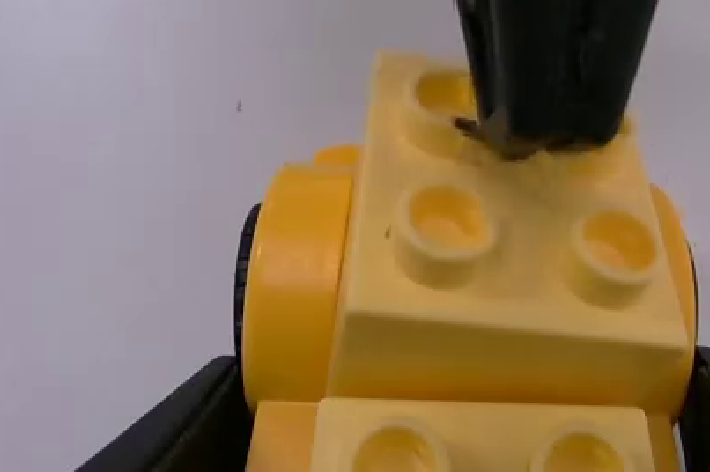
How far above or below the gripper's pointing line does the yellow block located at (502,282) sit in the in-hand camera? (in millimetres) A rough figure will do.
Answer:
Up by 31 mm.
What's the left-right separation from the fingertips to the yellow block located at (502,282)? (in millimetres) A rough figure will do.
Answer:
Right by 4 mm.
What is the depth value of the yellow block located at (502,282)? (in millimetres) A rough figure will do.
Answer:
68 mm.
